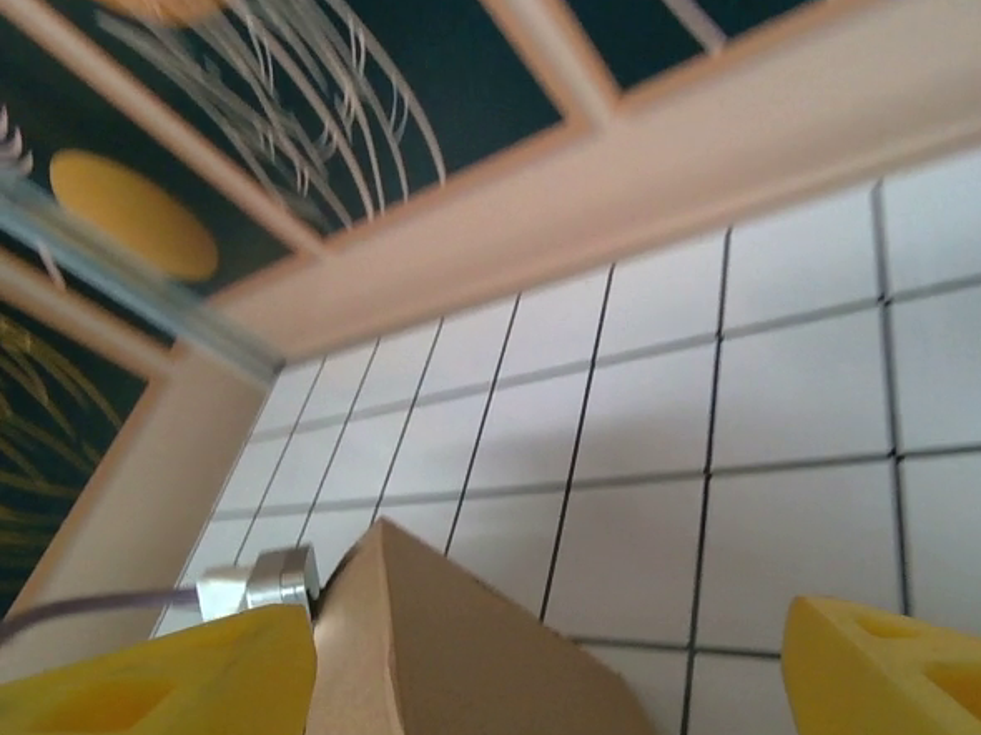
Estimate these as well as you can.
* **vertical aim offset for the cardboard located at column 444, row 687, gripper frame (centimeters):** 9.8 down
* **the cardboard sideways distance from gripper (centimeters):** 2.9 left
* **tool tip to the cardboard along axis (centimeters):** 7.2
